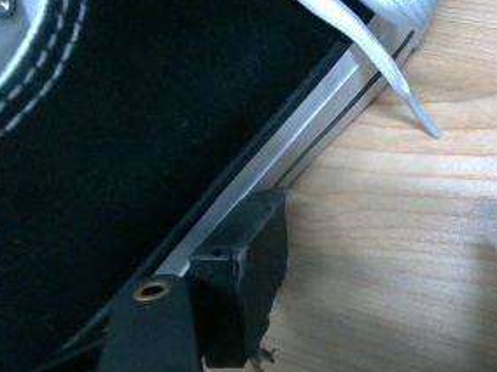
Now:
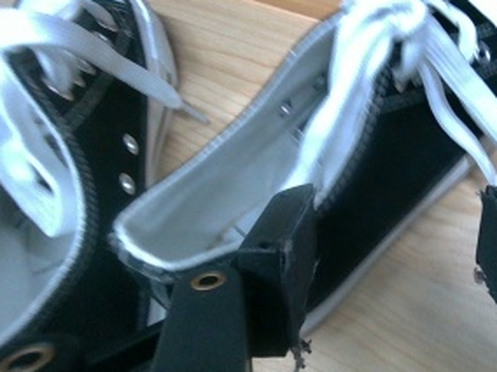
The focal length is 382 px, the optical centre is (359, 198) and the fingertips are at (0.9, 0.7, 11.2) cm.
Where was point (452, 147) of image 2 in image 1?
[320, 29]
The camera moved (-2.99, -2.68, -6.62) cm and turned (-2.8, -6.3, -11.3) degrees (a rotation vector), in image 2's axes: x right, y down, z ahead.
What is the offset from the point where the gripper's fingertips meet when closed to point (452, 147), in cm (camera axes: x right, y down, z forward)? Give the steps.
Same point in image 1: (320, 29)
Lens distortion: small
With the camera's turn undone = (320, 29) rotated by (2.8, 6.3, 11.3) degrees = (398, 6)
Disparity in y = 6 - 147 = -141 px
Pixels from centre = 6 - 198 = -192 px
Depth = (focal length * move down - pixels from centre * move ahead) / disparity = (382 * (-2.68) - (-192) * (-6.62)) / (-141) = (-1023.76 - 1271.04) / (-141) = -2294.8 / (-141) = 16.3 cm
Right of the camera = (x - centre x) * depth / focal length = (452 - 359) * 16.3 / 382 = 4.0 cm
Down from the camera = (y - centre y) * depth / focal length = (147 - 198) * 16.3 / 382 = -2.2 cm
From the fingertips = (right, down, depth) - fingertips = (4.0, -2.2, 16.3) - (0.9, 0.7, 11.2) = (3.1, -2.9, 5.1) cm
Would closing now pinch that exact spot? no
